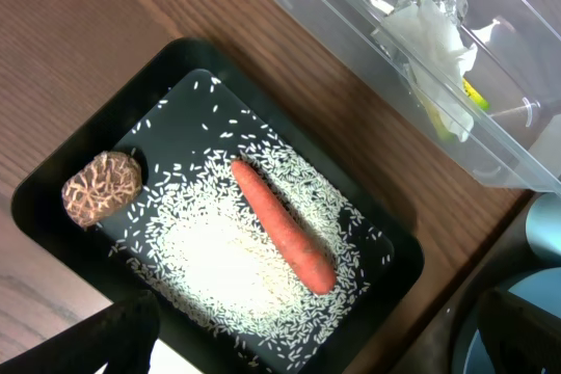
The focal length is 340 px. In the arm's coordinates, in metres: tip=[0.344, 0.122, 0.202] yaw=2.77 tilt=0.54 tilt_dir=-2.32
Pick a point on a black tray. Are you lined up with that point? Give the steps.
Black tray: pixel (78, 245)
Spot straight below the gripper: (269, 236)
Gap right in the picture ~ -0.148 m
Gap up in the picture ~ -0.007 m
Picture right, in the arm's axes = (cos(yaw), sin(yaw)) = (cos(2.77), sin(2.77)) = (-0.932, 0.363)
Picture up, in the arm's axes = (-sin(yaw), cos(yaw)) = (-0.363, -0.932)
Move = gap right * picture right + gap up * picture up = -0.148 * (-0.932, 0.363) + (-0.007) * (-0.363, -0.932) = (0.140, -0.047) m
Goal = tip + move = (0.344, 0.122) + (0.140, -0.047) = (0.484, 0.075) m
Length of the move = sqrt(0.140**2 + (-0.047)**2) = 0.148 m
Lined up (within 0.02 m)? 0.148 >= 0.02, so no
